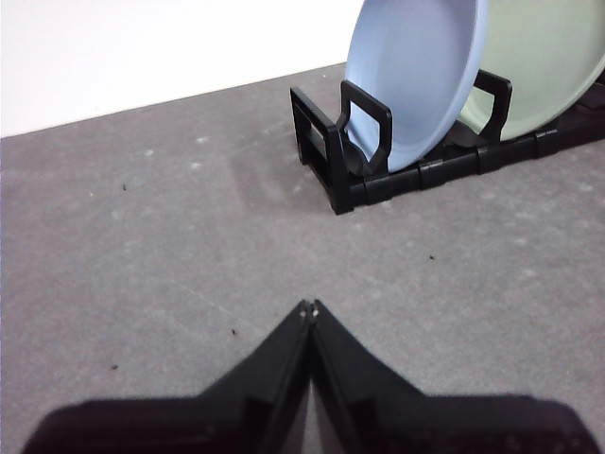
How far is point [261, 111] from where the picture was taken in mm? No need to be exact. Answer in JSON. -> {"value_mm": 589}
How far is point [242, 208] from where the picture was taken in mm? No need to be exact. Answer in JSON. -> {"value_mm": 389}
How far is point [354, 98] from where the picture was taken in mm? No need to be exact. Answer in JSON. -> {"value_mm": 399}
